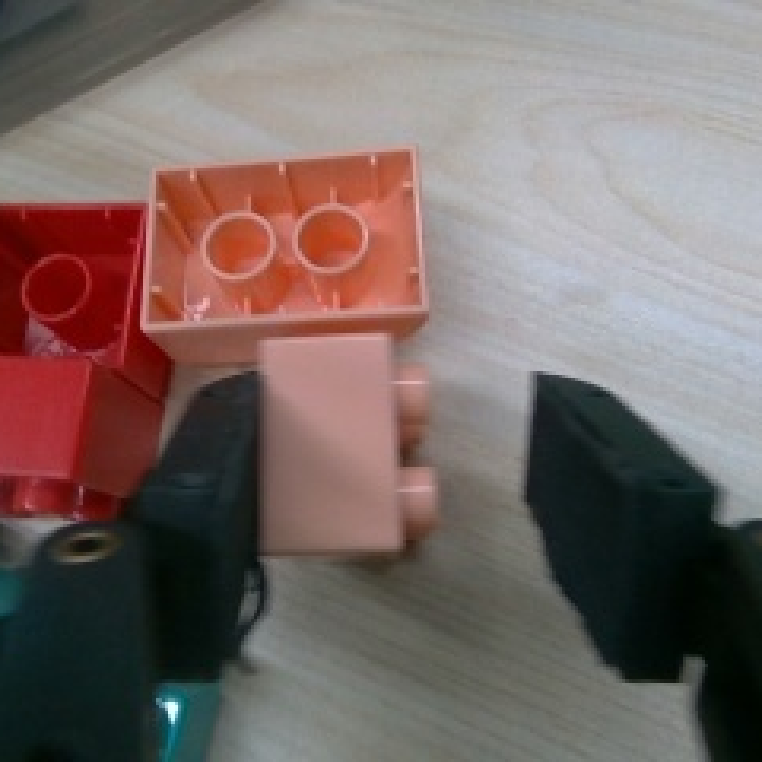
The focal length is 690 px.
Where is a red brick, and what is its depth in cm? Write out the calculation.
Pixel: (39, 373)
Edges: (18, 514), (26, 355)
Size in pixels = √((26 − 18)² + (514 − 355)²) = 159 px
Real size ≈ 2.5 cm
Depth = focal length × real size ÷ size in pixels = 690 × 2.5 ÷ 159 = 10.8 cm
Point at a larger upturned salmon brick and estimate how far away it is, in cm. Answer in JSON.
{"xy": [287, 252], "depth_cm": 12.6}
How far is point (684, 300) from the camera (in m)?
0.130
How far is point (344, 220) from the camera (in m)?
0.119
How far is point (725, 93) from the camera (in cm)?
14.2
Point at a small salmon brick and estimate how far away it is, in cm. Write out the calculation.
Pixel: (341, 442)
Edges: (349, 338), (349, 554)
Size in pixels = 554 − 338 = 216 px
Real size ≈ 2.8 cm
Depth = focal length × real size ÷ size in pixels = 690 × 2.8 ÷ 216 = 8.9 cm
